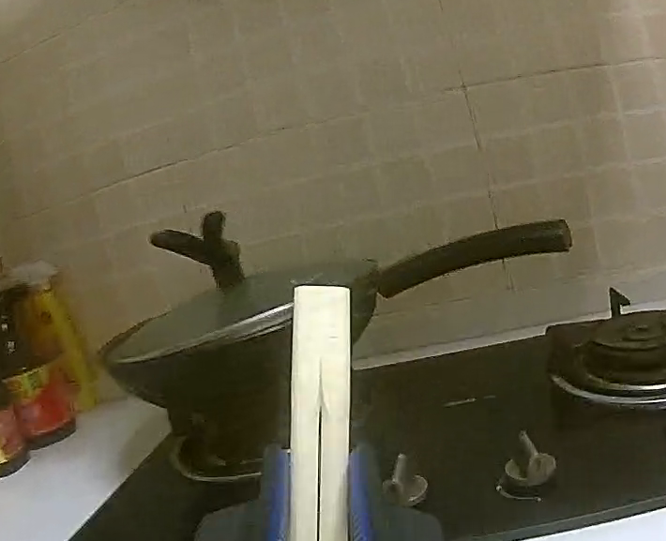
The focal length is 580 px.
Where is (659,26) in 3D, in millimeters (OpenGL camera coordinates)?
(490, 380, -718)

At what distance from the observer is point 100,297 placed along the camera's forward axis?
91.9 centimetres

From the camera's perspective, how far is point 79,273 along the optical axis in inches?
36.13

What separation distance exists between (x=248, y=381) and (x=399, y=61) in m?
0.522

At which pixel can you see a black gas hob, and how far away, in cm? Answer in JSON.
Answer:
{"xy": [605, 431], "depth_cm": 44.1}

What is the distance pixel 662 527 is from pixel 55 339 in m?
0.864

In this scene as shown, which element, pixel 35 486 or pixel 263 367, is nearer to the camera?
pixel 263 367

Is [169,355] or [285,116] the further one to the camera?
[285,116]

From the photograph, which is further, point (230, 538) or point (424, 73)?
point (424, 73)

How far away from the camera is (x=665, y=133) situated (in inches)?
29.34

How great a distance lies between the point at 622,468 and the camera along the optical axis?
380 mm

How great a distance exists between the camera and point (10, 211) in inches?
36.14

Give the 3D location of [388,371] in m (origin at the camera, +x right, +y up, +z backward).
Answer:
(0.073, -0.131, -0.742)

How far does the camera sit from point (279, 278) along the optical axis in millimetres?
561

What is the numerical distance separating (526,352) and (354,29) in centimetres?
50.7

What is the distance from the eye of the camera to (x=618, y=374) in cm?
51.1

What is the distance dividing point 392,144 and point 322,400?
0.722 meters

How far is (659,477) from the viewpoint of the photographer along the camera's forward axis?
35.2cm
